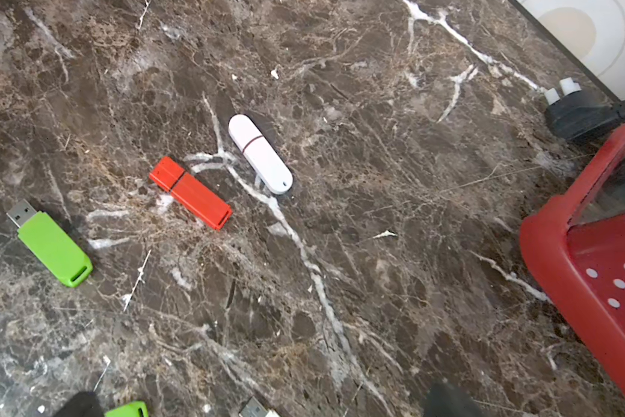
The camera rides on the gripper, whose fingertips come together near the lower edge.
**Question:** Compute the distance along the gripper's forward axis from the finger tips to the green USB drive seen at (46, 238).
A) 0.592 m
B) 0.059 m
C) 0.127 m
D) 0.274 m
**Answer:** C) 0.127 m

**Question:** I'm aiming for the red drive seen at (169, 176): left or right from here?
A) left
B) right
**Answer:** A) left

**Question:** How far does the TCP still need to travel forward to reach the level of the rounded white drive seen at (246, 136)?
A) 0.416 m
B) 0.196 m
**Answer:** B) 0.196 m

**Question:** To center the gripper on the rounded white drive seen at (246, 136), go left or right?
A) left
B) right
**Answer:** A) left

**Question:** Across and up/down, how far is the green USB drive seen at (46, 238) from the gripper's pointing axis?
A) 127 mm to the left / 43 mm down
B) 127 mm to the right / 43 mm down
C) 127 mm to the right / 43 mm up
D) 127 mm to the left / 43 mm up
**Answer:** A) 127 mm to the left / 43 mm down

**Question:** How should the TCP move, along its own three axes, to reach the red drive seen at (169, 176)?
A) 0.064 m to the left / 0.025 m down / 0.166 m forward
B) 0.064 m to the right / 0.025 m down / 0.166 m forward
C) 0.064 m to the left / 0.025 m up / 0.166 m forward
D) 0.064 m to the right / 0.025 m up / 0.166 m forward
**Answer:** A) 0.064 m to the left / 0.025 m down / 0.166 m forward

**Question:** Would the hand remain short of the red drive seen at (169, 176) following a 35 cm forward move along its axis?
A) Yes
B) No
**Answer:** B) No

